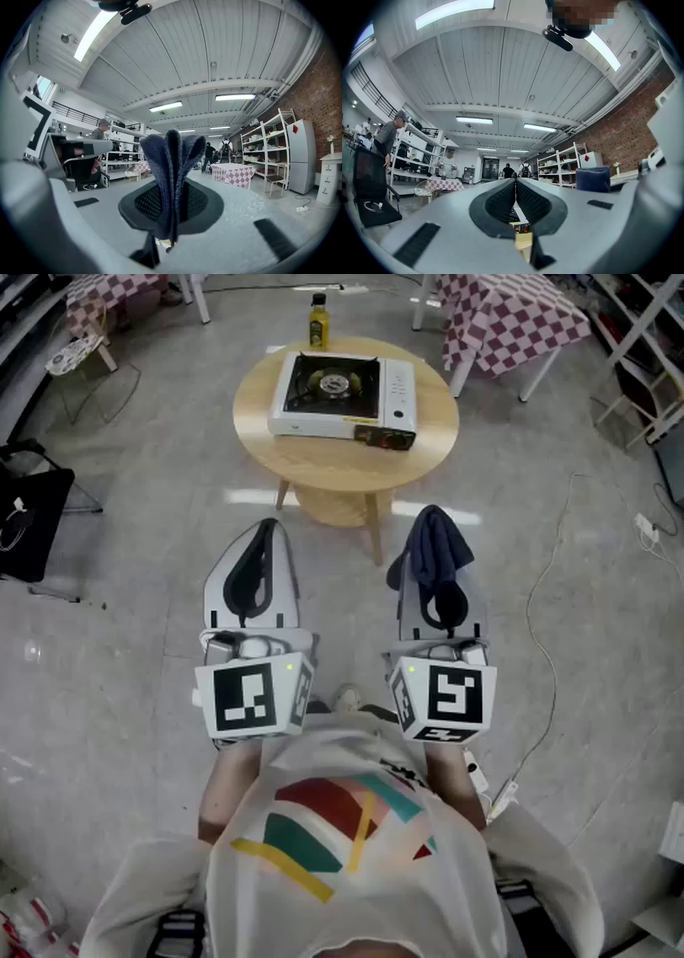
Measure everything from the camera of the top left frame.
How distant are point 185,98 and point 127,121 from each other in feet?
24.483

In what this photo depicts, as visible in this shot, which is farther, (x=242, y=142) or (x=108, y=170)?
(x=242, y=142)

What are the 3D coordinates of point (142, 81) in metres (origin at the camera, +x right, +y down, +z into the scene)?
(-0.788, -1.441, 1.900)

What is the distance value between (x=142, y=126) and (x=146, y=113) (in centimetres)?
89.5

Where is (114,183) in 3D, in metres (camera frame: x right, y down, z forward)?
(-1.778, 1.526, 1.932)

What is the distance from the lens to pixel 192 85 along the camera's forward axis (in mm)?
2009

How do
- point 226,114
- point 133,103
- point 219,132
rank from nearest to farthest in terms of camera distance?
point 133,103 < point 226,114 < point 219,132

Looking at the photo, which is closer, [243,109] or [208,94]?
[208,94]

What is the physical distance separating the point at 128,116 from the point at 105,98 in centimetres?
135.7

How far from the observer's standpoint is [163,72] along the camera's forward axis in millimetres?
1658

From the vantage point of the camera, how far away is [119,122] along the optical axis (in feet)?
8.858

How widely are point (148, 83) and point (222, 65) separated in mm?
1928

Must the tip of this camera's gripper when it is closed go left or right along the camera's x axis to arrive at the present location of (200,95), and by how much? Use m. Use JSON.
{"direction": "right", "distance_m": 0.973}

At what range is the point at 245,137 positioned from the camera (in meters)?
3.703

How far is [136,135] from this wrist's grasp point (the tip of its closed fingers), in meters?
4.131

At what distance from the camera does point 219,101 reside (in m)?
2.688

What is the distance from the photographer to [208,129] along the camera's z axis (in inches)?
205.44

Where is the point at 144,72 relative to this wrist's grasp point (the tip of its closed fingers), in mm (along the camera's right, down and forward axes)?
(-656, -1557, 1513)

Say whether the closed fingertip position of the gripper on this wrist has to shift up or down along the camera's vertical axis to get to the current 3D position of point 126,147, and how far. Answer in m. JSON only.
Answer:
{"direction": "down", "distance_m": 1.034}

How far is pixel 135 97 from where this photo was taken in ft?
8.404

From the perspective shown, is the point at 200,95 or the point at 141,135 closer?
the point at 200,95

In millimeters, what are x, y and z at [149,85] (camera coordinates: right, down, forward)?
(-648, -1401, 2078)

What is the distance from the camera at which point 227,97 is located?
1.849m

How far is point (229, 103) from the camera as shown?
2.665 meters

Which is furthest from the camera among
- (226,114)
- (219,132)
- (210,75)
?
(219,132)

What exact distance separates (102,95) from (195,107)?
362.7 centimetres

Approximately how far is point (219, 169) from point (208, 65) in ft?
7.355
